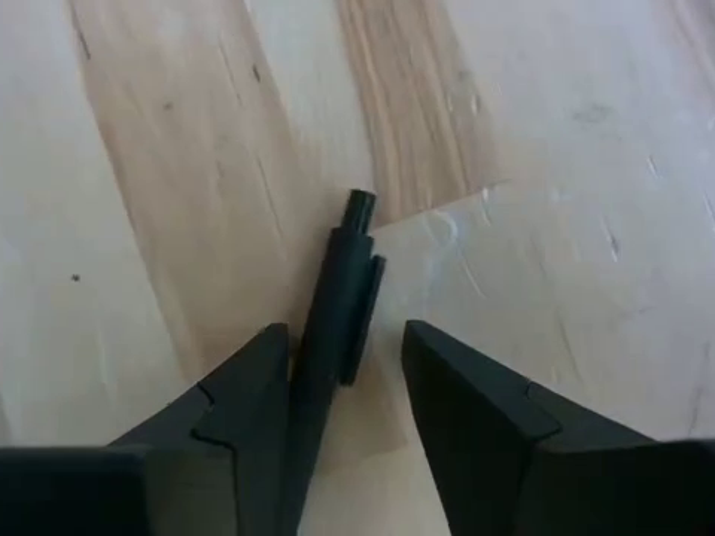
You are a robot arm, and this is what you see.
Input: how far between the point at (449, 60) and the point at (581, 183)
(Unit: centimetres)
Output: Approximately 3.9 cm
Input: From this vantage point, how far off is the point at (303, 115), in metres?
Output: Approximately 0.105 m
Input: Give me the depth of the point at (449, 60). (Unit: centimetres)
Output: Approximately 10.7 cm
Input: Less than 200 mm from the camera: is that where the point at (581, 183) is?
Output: Yes
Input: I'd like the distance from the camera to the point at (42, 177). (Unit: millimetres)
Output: Approximately 102 mm
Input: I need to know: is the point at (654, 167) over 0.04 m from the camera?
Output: Yes
